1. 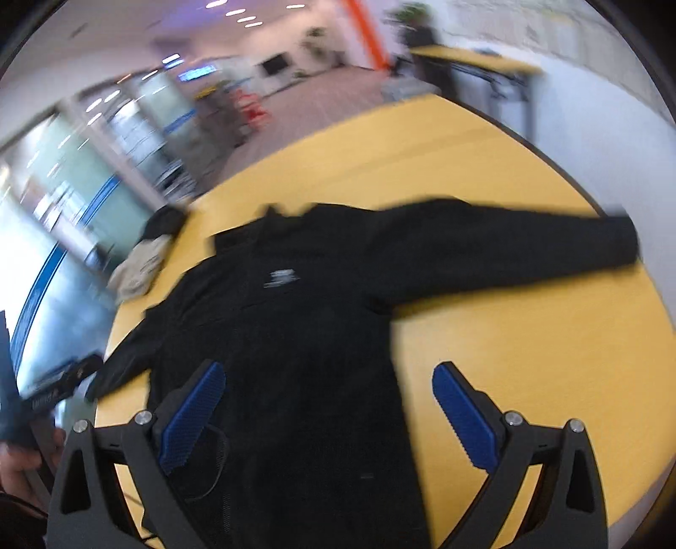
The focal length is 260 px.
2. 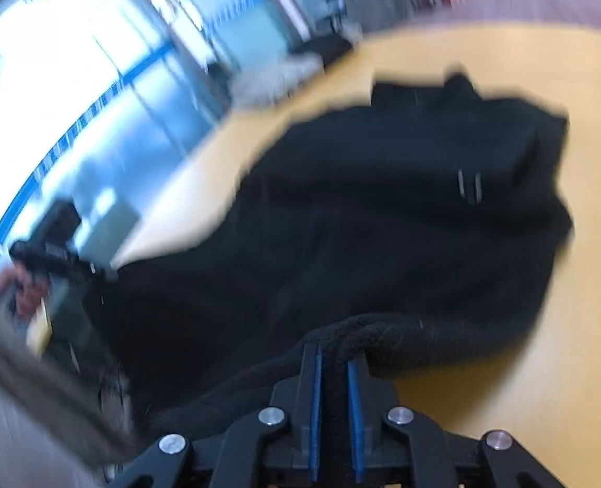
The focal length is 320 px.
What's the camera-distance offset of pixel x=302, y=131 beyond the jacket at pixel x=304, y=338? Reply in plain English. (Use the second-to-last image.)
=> Around 2.793 m, I think.
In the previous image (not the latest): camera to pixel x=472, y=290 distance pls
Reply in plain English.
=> Its depth is about 0.285 m.
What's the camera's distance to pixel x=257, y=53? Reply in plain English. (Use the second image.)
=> The depth is 2.514 m.
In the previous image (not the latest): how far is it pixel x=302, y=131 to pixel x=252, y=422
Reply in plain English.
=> Just about 3.691 m.
